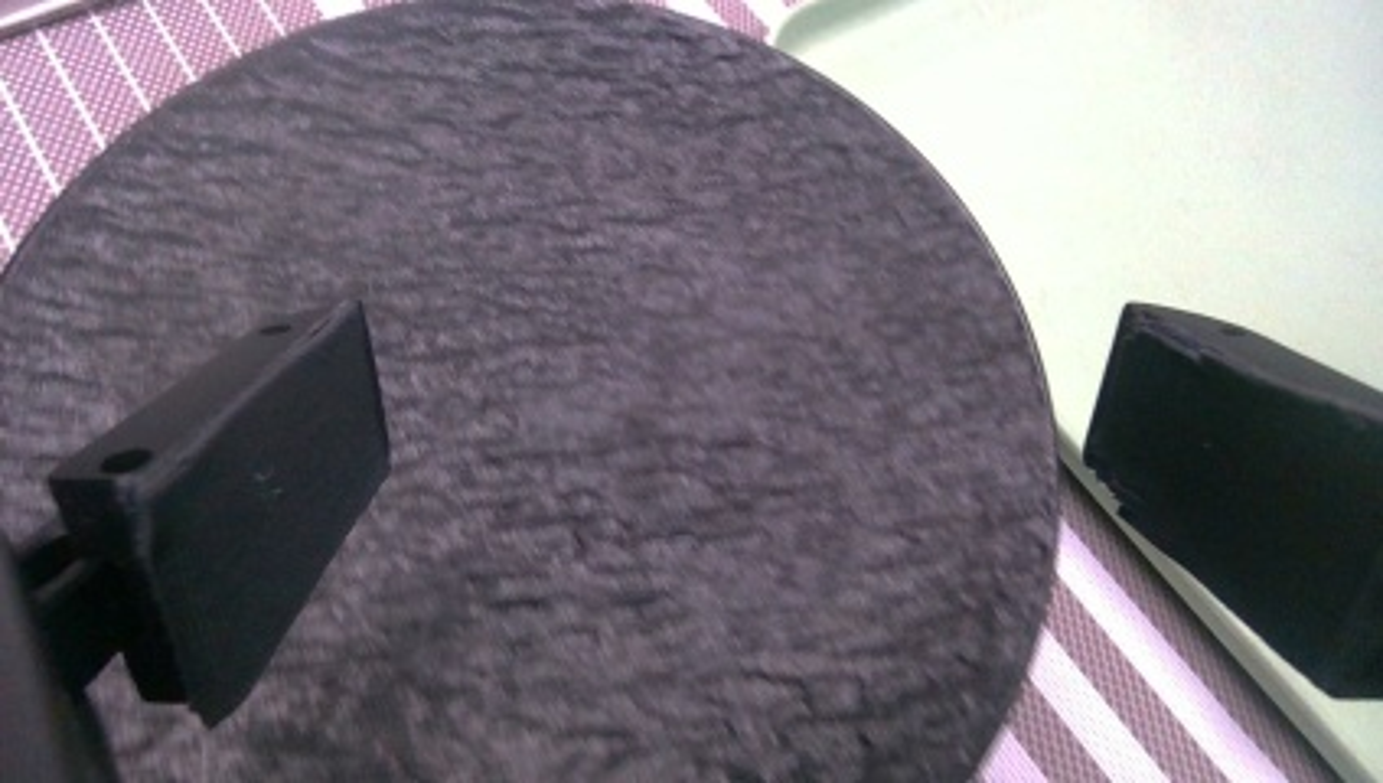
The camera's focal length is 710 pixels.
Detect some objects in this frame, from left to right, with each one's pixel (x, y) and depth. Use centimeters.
- round dark slate plate: [722, 429], 15.4 cm
- striped placemat: [1123, 683], 15.6 cm
- pale green tray: [1218, 158], 22.2 cm

